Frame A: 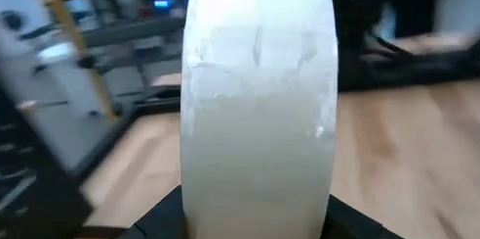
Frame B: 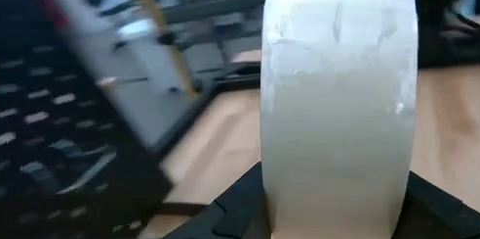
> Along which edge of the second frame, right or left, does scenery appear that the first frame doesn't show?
left
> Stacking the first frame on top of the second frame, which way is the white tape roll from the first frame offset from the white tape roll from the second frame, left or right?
left
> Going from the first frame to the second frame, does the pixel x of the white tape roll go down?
no
